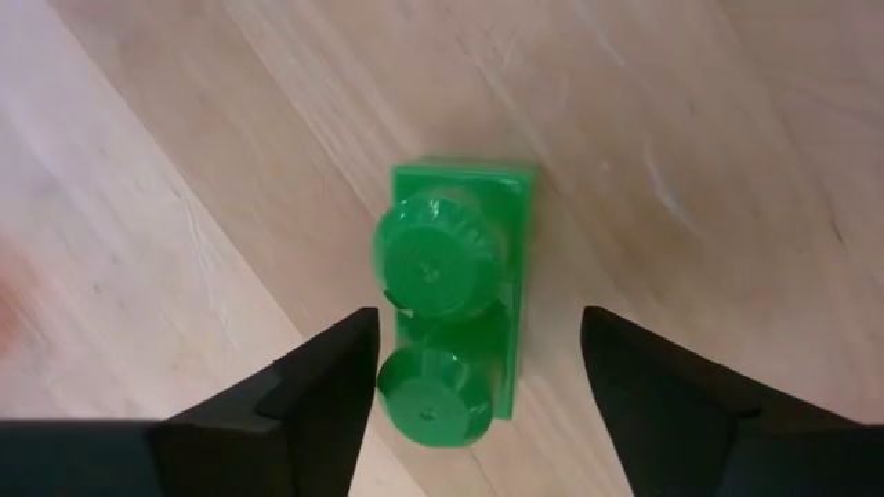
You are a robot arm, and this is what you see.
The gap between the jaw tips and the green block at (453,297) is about 3 cm.
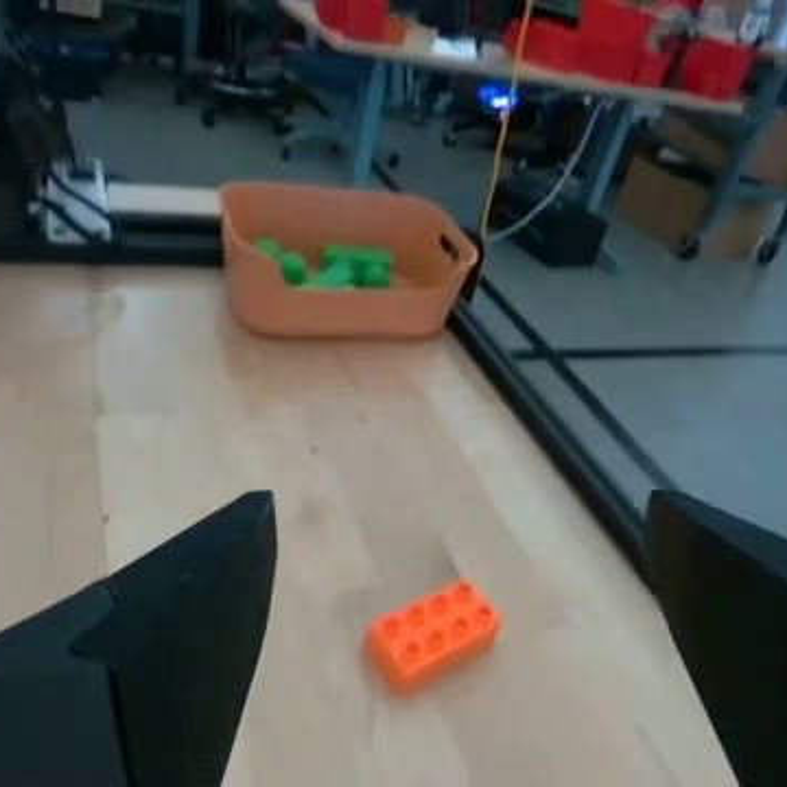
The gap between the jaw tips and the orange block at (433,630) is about 25 cm.
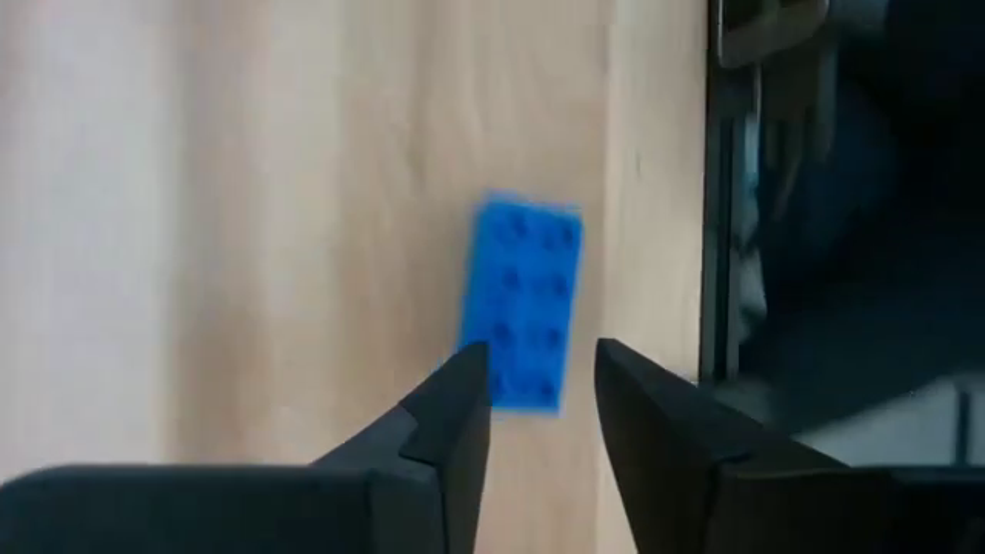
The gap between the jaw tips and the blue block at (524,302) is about 4 cm.
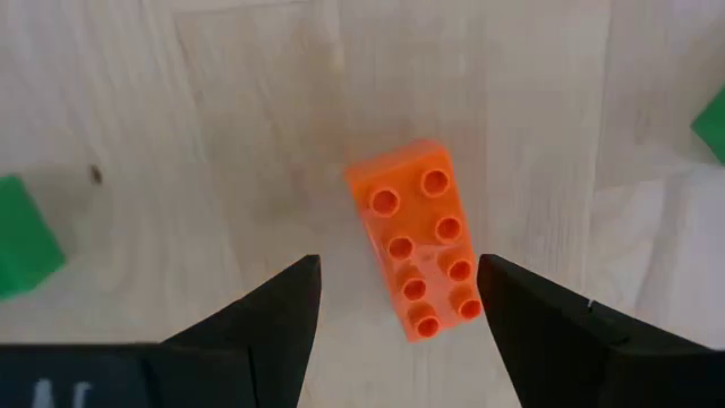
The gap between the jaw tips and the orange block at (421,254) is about 1 cm.
